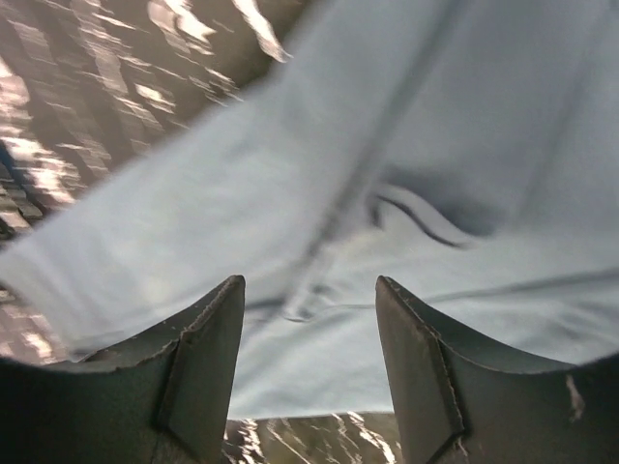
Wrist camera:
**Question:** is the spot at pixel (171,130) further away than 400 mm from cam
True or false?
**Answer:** false

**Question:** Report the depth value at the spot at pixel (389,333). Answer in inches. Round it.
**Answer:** 5 in

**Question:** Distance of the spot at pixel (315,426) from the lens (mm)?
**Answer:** 321 mm

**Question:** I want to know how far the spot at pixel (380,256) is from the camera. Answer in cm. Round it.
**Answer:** 22 cm

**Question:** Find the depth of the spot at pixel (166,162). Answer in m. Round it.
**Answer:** 0.26 m

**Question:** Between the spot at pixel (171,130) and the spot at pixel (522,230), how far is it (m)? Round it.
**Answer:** 0.21 m

